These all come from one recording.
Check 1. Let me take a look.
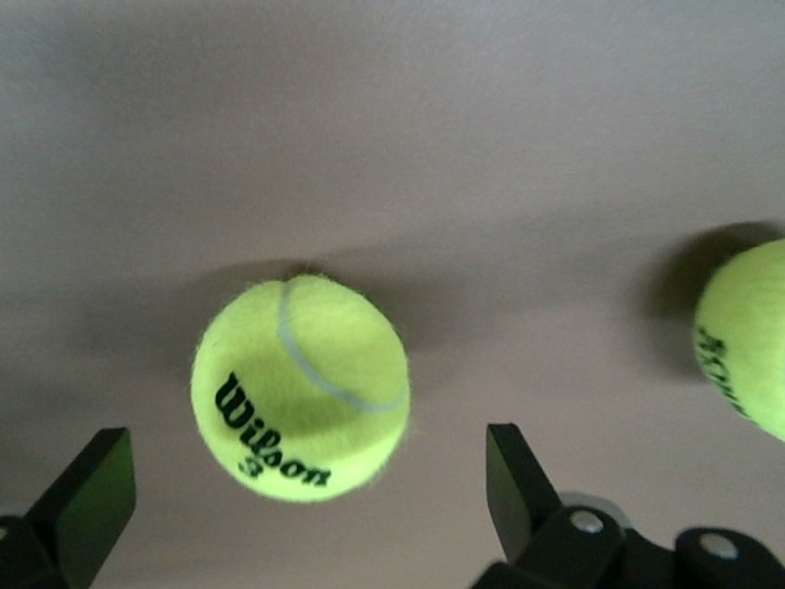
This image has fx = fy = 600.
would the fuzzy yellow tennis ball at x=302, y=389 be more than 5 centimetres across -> Yes.
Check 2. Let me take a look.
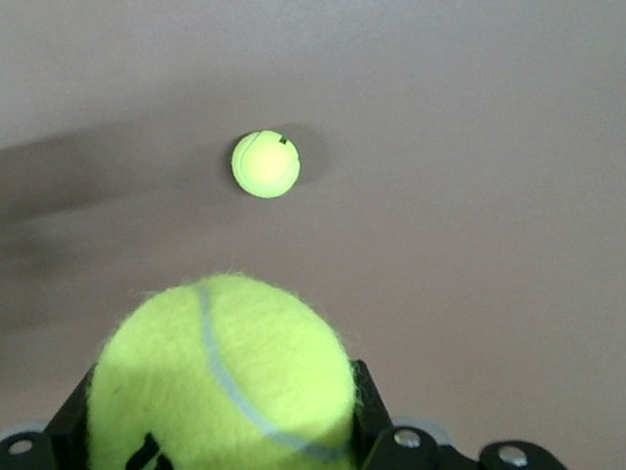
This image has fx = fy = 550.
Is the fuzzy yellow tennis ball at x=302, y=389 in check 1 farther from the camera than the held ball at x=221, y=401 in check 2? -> Yes.
